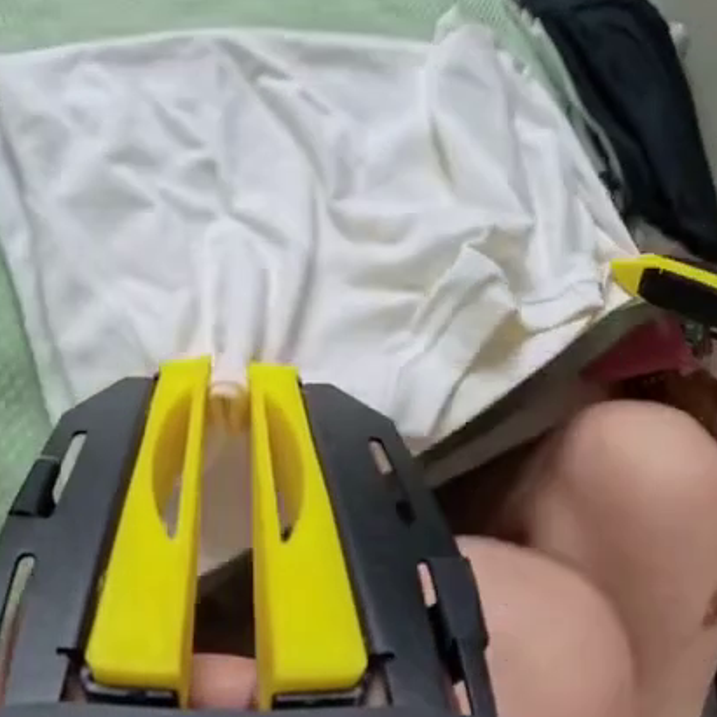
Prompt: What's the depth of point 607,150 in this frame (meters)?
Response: 0.577 meters

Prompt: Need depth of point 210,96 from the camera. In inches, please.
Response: 13.3 inches

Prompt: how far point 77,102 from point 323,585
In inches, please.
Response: 13.8 inches

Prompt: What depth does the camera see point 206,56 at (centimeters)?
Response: 34.4 centimeters

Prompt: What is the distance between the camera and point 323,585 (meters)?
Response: 0.073 meters

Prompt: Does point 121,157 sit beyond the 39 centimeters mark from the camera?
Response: No

